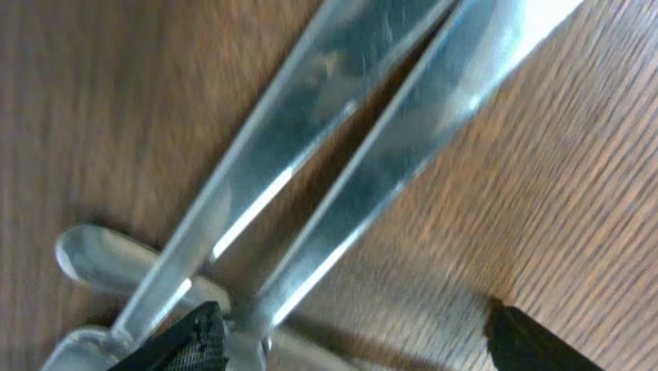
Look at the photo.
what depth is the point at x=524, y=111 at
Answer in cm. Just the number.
7.7
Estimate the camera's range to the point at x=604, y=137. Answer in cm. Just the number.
7.6
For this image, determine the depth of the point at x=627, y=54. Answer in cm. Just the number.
7.0
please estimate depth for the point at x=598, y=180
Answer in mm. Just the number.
80
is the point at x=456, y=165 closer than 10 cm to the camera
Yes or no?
Yes.
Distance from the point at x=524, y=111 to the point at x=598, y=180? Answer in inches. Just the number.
0.8
